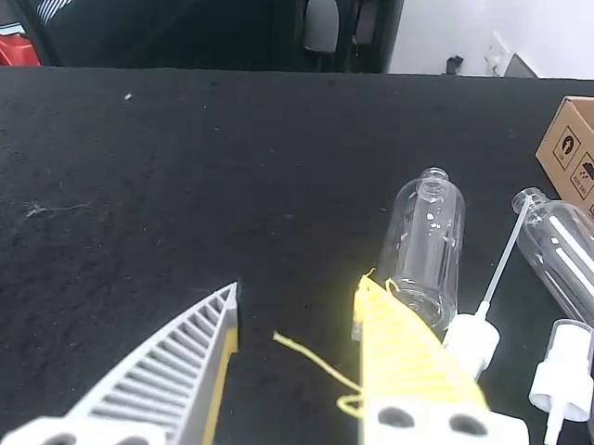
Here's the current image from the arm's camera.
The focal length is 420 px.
### Tell me the distance from the camera to the spot at pixel (245, 29).
Around 65.6 centimeters.

### Identify the one closer to the camera: the spot at pixel (187, 400) or the spot at pixel (164, 77).
The spot at pixel (187, 400).

### Would the spot at pixel (209, 327) be farther from the viewpoint than the spot at pixel (579, 194)? Reply YES or NO.
NO.

### Which is farther out, the spot at pixel (18, 368) or the spot at pixel (448, 145)?
The spot at pixel (448, 145).

### How long would a straight line from the spot at pixel (187, 400) to the spot at pixel (245, 29) be?
Around 66.1 centimeters.

